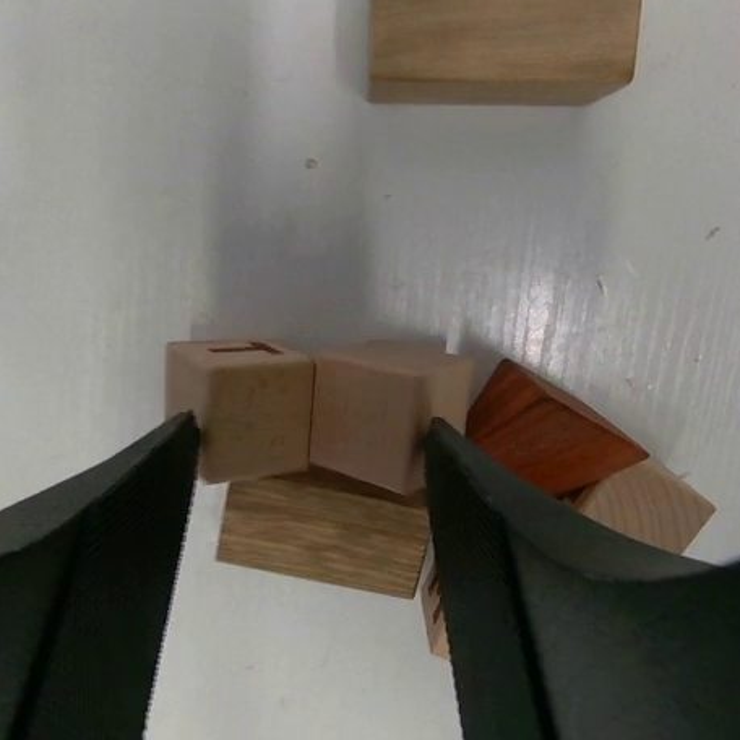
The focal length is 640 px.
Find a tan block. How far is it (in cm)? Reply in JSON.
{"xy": [247, 391], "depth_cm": 14.7}
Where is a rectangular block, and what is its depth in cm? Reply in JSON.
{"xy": [468, 33], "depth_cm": 13.8}
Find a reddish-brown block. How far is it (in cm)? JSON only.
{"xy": [533, 427], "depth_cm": 15.6}
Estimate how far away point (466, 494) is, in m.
0.100
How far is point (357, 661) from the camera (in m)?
0.205
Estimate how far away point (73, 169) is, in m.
0.176
